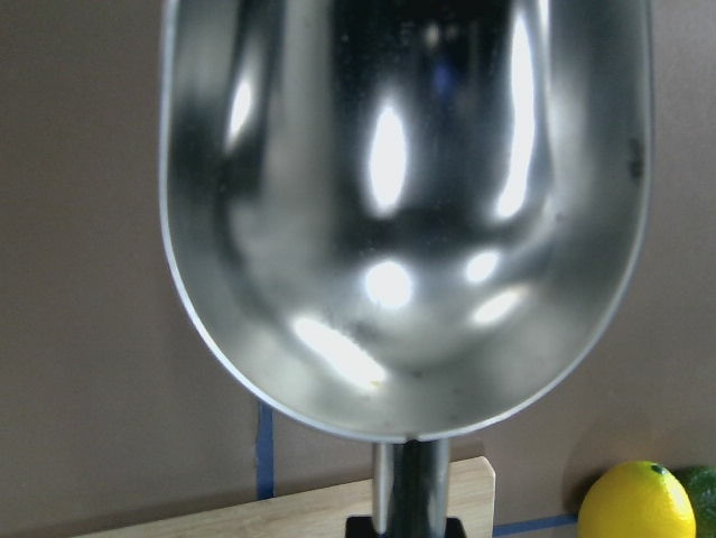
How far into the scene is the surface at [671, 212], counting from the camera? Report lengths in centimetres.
Close to 29.5 centimetres.
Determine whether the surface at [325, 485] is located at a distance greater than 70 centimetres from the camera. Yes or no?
no
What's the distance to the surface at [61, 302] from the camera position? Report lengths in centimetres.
Somewhere near 24.0 centimetres.
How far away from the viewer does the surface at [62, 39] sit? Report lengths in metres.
Close to 0.202 metres.
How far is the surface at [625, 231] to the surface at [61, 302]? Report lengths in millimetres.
237 millimetres or so.
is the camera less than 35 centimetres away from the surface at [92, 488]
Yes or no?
yes
